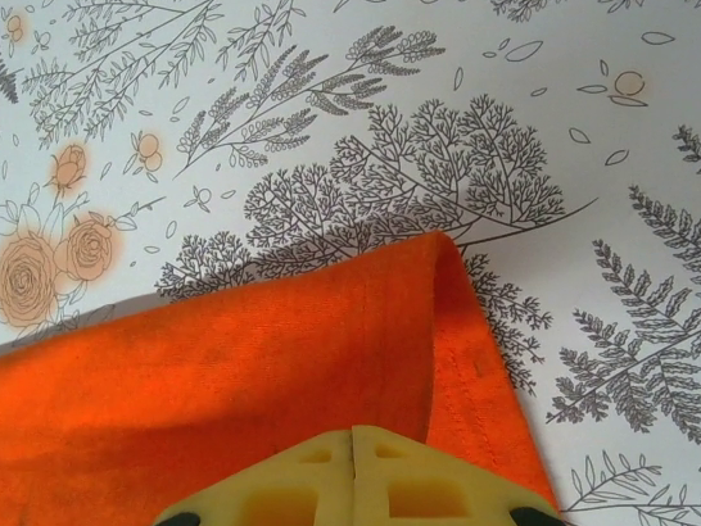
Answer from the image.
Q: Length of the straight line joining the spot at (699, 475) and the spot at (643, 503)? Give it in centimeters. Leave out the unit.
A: 1.6
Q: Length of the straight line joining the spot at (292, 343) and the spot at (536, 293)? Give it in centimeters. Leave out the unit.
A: 7.9
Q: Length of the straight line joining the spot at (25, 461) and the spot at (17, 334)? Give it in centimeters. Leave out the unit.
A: 5.6
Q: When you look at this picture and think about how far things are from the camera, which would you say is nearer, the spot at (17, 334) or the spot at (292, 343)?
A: spot at (292, 343)
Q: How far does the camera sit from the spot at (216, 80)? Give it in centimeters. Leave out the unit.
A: 19.5
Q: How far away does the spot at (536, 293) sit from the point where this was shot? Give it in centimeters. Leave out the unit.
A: 15.0
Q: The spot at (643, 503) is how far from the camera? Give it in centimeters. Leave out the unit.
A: 13.7
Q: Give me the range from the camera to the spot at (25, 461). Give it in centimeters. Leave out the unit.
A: 21.3
